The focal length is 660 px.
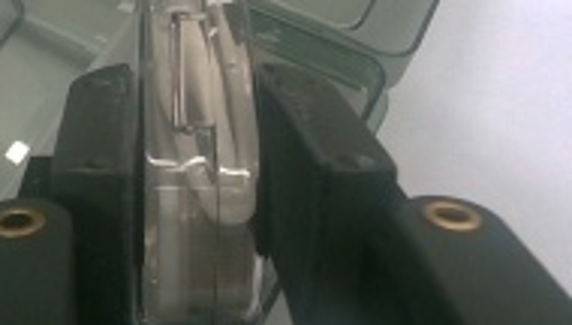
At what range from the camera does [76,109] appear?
0.089 m

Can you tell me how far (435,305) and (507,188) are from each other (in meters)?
0.108

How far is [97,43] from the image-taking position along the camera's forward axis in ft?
0.560

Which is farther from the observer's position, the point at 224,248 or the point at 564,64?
the point at 564,64

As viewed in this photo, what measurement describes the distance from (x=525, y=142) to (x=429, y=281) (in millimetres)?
115

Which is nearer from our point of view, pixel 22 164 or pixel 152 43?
pixel 152 43

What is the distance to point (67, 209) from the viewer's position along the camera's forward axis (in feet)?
0.242

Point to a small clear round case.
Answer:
(200, 46)

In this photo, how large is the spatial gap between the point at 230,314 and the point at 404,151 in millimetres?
89

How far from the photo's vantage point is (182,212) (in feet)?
0.302

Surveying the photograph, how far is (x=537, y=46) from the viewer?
7.37 inches

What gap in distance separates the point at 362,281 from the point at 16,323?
44 millimetres

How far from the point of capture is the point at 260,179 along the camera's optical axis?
0.096 meters

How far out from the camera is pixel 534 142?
0.175 meters

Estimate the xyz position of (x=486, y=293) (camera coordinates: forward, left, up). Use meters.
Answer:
(0.068, -0.018, -0.012)

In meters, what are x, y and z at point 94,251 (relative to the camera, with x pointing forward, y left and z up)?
(0.076, 0.023, -0.011)

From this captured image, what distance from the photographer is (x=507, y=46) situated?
0.612 feet

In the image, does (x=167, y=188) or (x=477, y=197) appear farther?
(x=477, y=197)
